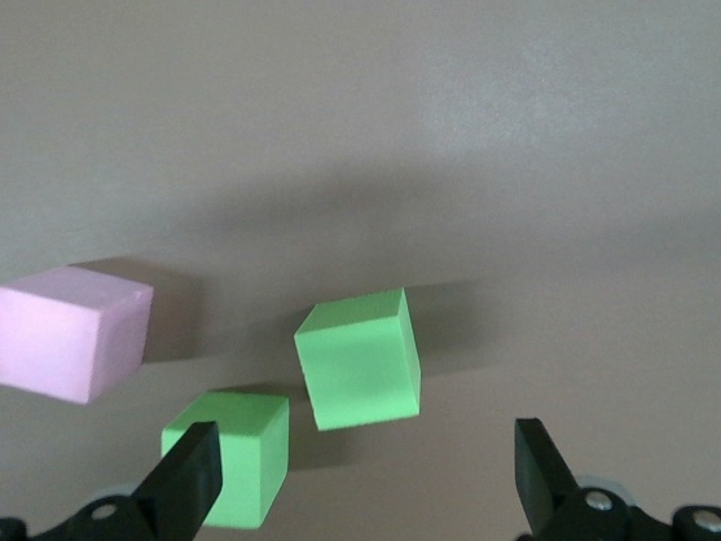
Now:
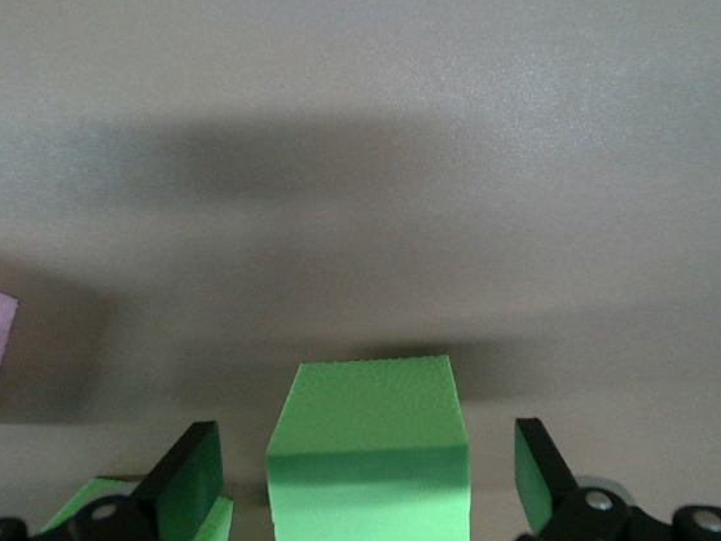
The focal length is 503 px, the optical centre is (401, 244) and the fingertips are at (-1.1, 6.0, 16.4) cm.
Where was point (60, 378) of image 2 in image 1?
[180, 331]
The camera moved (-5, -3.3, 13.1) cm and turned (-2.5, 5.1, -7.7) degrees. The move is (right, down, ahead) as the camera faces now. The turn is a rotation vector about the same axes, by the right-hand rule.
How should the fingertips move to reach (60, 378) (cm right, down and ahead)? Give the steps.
Same point in image 1: (180, 331)
Lens distortion: small
Corrected for the turn = (180, 331) rotated by (2.5, -5.1, 7.7) degrees = (117, 277)
Disparity in y = 277 - 378 = -101 px
Pixels from centre = 277 - 244 = 33 px
Depth = (focal length * move down - pixels from centre * move ahead) / disparity = (503 * (-3.3) - 33 * 13.1) / (-101) = (-1659.9 - 432.3) / (-101) = -2092.2 / (-101) = 20.7 cm
Right of the camera ≈ -14.2 cm
Down from the camera ≈ 5.6 cm
Offset = (right, down, depth) - fingertips = (-14.2, 5.6, 20.7) - (-1.1, 6.0, 16.4) = (-13.1, -0.4, 4.3) cm
Between the fingers? no
